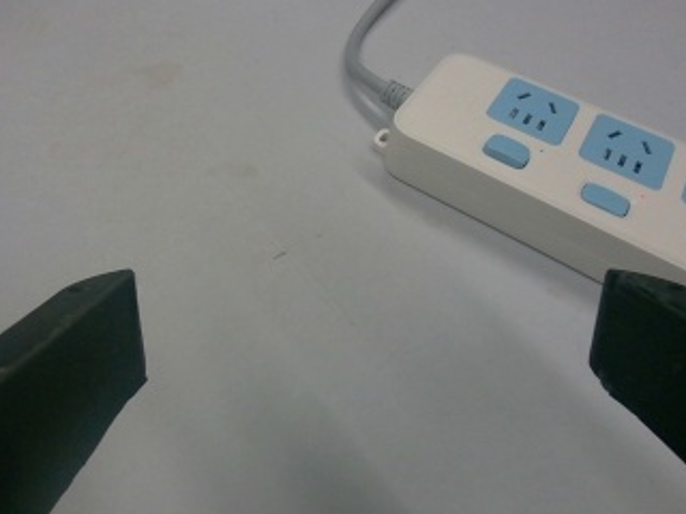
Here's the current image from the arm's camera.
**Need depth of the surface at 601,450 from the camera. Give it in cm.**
16.3 cm

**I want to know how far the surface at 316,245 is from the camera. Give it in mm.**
199 mm

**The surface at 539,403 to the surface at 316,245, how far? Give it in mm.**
105 mm

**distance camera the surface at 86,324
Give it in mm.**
71 mm

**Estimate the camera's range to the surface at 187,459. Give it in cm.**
15.0 cm

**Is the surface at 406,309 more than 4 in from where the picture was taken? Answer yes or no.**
yes

